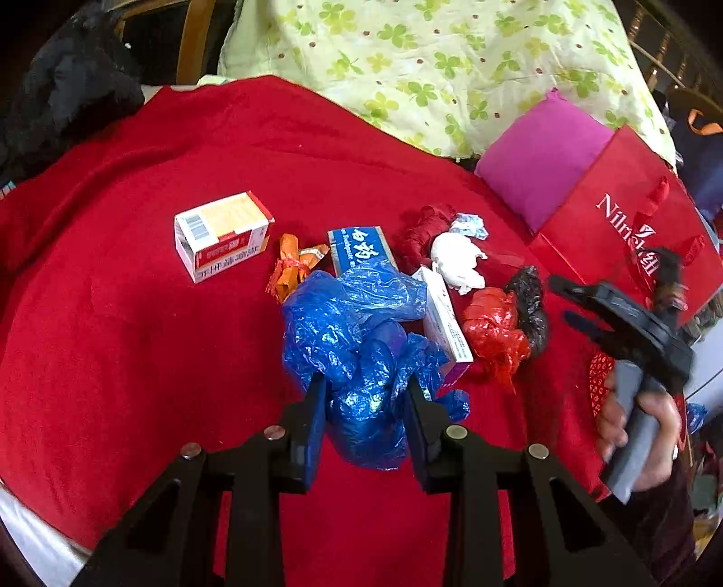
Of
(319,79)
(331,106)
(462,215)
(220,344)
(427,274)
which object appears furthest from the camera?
(319,79)

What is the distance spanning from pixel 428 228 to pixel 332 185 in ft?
0.51

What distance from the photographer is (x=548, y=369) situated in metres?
0.28

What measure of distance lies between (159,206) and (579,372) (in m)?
0.60

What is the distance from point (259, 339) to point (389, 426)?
0.454 feet

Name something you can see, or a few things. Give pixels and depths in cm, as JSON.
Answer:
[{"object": "crumpled blue plastic bag", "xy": [356, 334], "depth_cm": 12.4}, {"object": "red blanket", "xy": [135, 316], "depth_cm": 17.8}, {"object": "white carton", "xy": [221, 235], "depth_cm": 19.8}, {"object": "orange wrapper", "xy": [293, 264], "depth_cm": 23.9}]

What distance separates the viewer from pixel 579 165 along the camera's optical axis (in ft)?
1.21

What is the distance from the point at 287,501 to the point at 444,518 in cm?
11.4

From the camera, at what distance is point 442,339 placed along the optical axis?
211 mm

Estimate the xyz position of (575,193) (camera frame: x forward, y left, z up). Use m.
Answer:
(0.335, -0.362, 0.196)

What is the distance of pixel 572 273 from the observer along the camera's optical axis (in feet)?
1.29

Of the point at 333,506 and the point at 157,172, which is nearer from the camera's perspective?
the point at 333,506

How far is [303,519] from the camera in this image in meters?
0.14

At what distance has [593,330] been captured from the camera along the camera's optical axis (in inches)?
8.69

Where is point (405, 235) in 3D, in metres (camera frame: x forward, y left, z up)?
(0.320, -0.053, 0.088)

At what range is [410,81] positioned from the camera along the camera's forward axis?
2.110 feet

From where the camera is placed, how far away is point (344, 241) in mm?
251

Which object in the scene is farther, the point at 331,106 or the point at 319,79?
the point at 319,79
